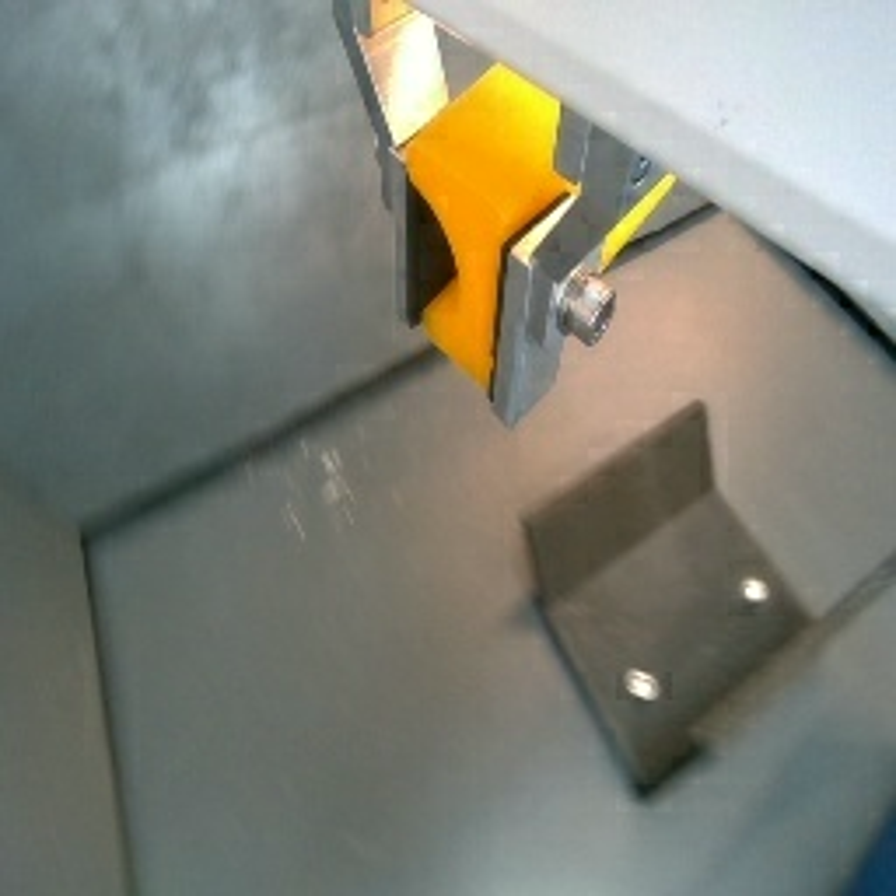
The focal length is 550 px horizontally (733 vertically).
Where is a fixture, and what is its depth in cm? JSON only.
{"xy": [656, 579], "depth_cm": 28.6}
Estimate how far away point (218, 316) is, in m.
0.307
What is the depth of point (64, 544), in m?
0.281
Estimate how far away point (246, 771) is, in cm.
24.9
